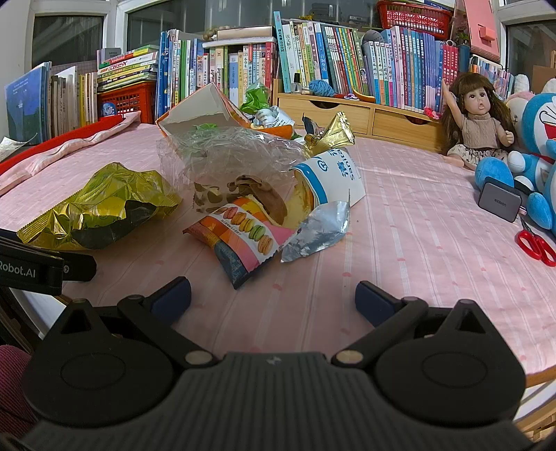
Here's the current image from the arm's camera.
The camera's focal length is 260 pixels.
When the spot at pixel (162, 112) and the spot at pixel (237, 185) are compared by camera distance, the farther is the spot at pixel (162, 112).
When the spot at pixel (283, 209) and the spot at pixel (495, 182) are compared by camera distance, the farther is the spot at pixel (495, 182).
When the spot at pixel (288, 46) and the spot at pixel (188, 171) are compared by camera distance, the farther is the spot at pixel (288, 46).
The depth of the spot at pixel (221, 64) is 61.8 cm.
Measured in 3D, the distance from the spot at pixel (221, 64) to the spot at pixel (288, 46) is 19.3 cm.
The 3D distance between the spot at pixel (283, 209) and the spot at pixel (162, 112) comes to 66.7 cm.
